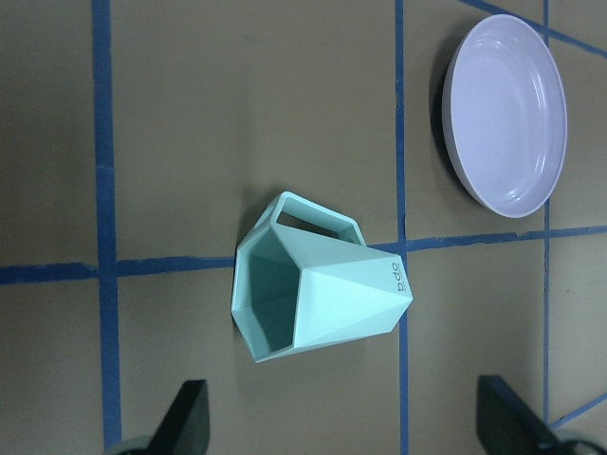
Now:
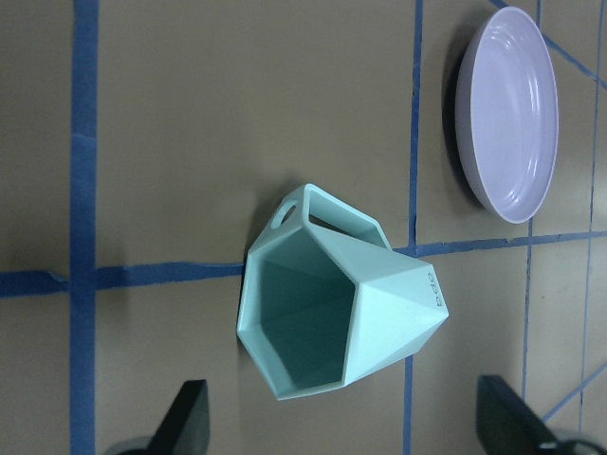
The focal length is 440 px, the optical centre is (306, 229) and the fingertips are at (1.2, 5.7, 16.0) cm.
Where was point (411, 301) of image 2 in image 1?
[366, 286]
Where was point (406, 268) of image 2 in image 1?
[364, 258]
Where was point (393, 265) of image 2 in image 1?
[350, 256]
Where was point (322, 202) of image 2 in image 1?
[300, 206]
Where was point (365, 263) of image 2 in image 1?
[319, 253]
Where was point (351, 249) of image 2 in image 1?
[309, 243]
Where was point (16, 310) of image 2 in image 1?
[61, 290]
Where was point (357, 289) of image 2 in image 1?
[301, 274]
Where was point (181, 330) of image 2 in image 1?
[184, 308]
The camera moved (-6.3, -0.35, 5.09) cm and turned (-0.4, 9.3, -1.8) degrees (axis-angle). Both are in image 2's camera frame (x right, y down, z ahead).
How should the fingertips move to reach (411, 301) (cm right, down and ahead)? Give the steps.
In image 1: (366, 286)
Lens distortion: small
With the camera's turn undone = (366, 286) rotated by (0.4, -9.3, 1.8) degrees = (292, 283)
Disparity in x = 292 - 411 = -119 px
Pixels from centre = 292 - 306 = -14 px
Depth = (focal length · move right - pixels from centre · move ahead) / disparity = (440 · (-6.3) - (-14) · 5.09) / (-119) = (-2772 - (-71.26)) / (-119) = -2700.74 / (-119) = 22.7 cm
Right of the camera = (x - centre x) · depth / focal length = (411 - 306) · 22.7 / 440 = 5.4 cm
Down from the camera = (y - centre y) · depth / focal length = (301 - 229) · 22.7 / 440 = 3.7 cm
From the fingertips = (right, down, depth) - fingertips = (5.4, 3.7, 22.7) - (1.2, 5.7, 16.0) = (4.2, -2.0, 6.7) cm
If I closed now, would that point be between the fingertips? no
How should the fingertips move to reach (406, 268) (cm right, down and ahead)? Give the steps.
In image 1: (364, 258)
Lens distortion: small
With the camera's turn undone = (364, 258) rotated by (0.4, -9.3, 1.8) degrees = (291, 255)
Disparity in x = 291 - 406 = -115 px
Pixels from centre = 291 - 306 = -15 px
Depth = (focal length · move right - pixels from centre · move ahead) / disparity = (440 · (-6.3) - (-15) · 5.09) / (-115) = (-2772 - (-76.35)) / (-115) = -2695.65 / (-115) = 23.4 cm
Right of the camera = (x - centre x) · depth / focal length = (406 - 306) · 23.4 / 440 = 5.3 cm
Down from the camera = (y - centre y) · depth / focal length = (268 - 229) · 23.4 / 440 = 2.1 cm
From the fingertips = (right, down, depth) - fingertips = (5.3, 2.1, 23.4) - (1.2, 5.7, 16.0) = (4.1, -3.6, 7.4) cm
If I closed now, would that point be between the fingertips? no
